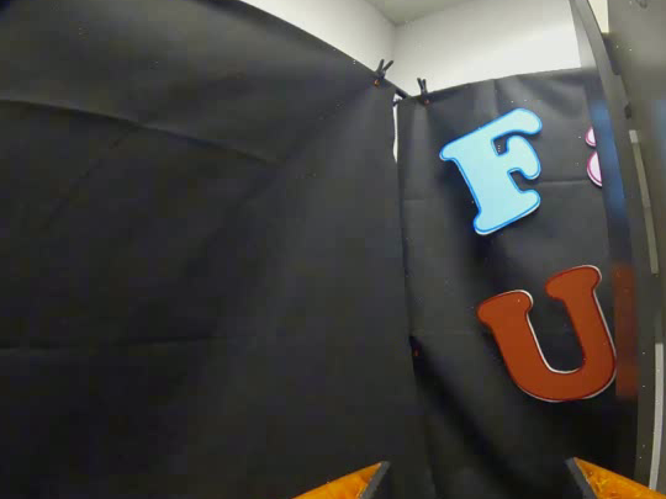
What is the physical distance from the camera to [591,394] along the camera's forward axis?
0.684 meters

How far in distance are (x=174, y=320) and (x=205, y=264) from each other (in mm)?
112

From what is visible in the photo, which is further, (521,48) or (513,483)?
(521,48)

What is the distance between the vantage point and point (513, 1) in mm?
1293

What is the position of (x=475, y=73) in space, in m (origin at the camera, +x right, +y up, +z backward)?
(0.463, 0.775, -1.315)

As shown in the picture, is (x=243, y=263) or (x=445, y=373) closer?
(x=243, y=263)

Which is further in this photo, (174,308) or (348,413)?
(348,413)

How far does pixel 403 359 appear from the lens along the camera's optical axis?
0.885m

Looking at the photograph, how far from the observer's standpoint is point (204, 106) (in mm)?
639

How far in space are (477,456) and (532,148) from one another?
0.884 metres

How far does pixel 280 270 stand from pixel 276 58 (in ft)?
1.596

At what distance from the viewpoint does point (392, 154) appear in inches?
38.85

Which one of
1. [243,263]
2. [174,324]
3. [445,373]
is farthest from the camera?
[445,373]

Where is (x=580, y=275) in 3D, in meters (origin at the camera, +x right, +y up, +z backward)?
(0.515, -0.055, -0.722)

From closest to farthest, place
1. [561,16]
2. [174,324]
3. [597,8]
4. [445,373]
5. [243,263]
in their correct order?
[597,8], [174,324], [243,263], [445,373], [561,16]

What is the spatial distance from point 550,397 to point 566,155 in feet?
2.143

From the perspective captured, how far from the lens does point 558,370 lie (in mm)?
741

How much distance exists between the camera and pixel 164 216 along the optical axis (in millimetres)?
592

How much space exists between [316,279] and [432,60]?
4.040 feet

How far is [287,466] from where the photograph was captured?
62.8 cm

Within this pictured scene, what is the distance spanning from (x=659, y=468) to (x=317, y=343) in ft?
2.035

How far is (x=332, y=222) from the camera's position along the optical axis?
0.825 m

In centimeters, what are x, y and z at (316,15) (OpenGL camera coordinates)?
(-18.1, 102.1, -131.2)
